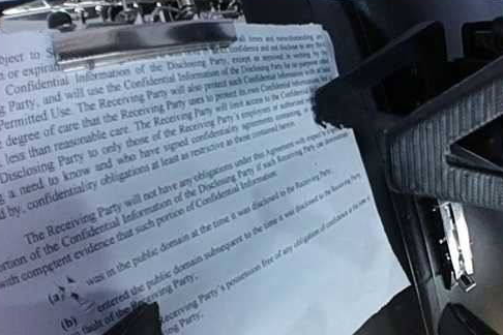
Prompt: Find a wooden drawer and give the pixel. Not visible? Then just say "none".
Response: none

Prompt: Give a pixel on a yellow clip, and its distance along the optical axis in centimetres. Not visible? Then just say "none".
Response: none

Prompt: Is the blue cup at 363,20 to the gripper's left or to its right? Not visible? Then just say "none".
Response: none

Prompt: Where in the image can you see a silver clip? Not visible? Then just say "none".
Response: 143,24

